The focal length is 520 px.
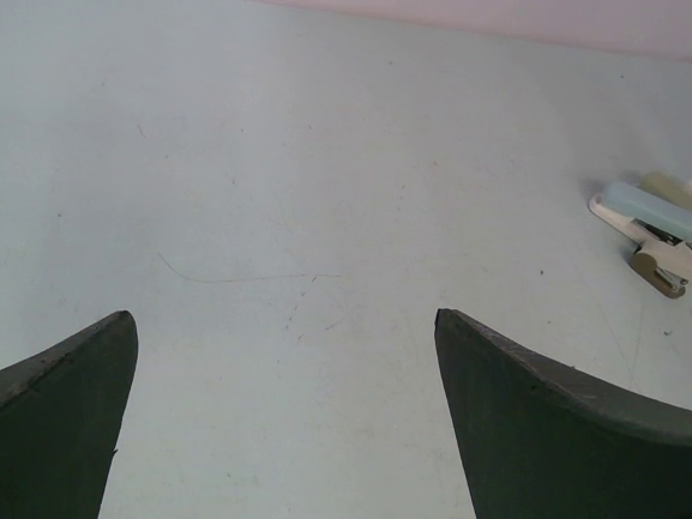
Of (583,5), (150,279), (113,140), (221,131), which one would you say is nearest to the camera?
(150,279)

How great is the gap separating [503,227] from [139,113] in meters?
0.396

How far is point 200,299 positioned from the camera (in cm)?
42.4

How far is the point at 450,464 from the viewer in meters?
0.422

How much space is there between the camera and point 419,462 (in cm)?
41.5

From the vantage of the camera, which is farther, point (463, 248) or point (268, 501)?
point (463, 248)

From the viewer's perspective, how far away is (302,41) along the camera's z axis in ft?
2.041

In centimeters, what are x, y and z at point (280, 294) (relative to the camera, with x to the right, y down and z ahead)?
(-5.9, 3.1, 44.9)

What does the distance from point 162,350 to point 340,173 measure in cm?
25.6

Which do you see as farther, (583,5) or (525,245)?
(583,5)

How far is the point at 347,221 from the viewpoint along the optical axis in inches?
20.06

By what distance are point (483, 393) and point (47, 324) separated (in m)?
0.369

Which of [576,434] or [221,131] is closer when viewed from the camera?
[576,434]

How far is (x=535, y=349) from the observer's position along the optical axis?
0.503 meters

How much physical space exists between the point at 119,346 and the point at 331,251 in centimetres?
36.5

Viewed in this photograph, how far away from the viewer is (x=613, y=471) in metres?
0.072

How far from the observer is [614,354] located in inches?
20.77

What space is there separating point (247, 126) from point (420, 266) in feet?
0.748

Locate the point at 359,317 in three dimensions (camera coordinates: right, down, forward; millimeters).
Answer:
(10, 51, 462)

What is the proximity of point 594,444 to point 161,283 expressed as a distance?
39.3 cm

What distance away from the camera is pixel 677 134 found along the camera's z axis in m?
0.750

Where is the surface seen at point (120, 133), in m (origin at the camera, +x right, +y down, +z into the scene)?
(-0.220, -0.123, 0.480)

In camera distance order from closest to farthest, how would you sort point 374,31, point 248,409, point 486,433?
point 486,433 → point 248,409 → point 374,31
